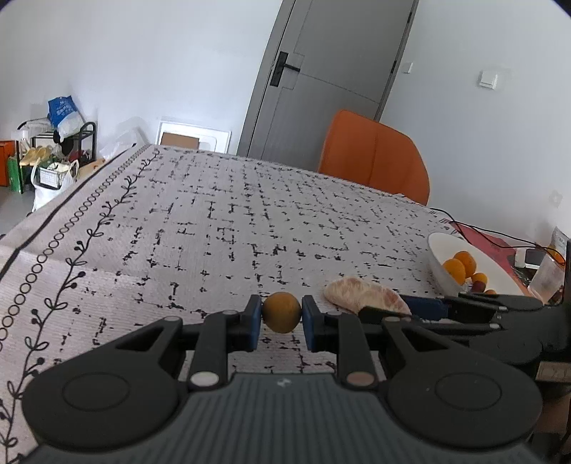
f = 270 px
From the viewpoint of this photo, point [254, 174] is 42.3 cm away.
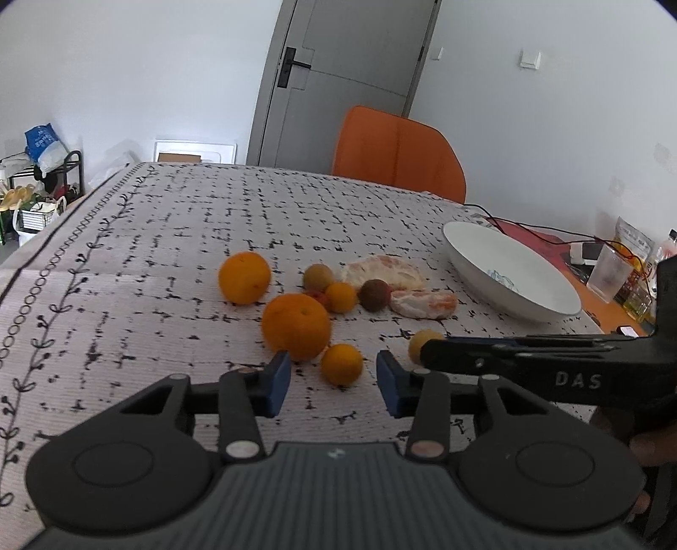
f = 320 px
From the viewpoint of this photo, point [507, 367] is 11.6 cm away.
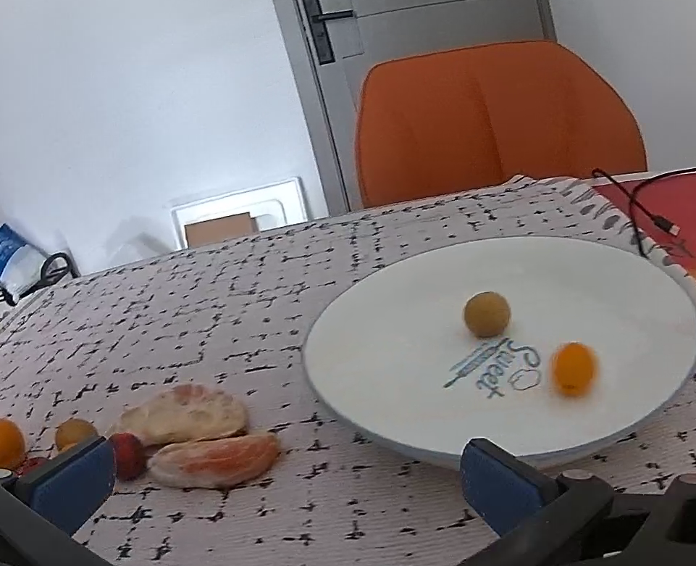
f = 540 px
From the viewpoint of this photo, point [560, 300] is 31.1 cm away.
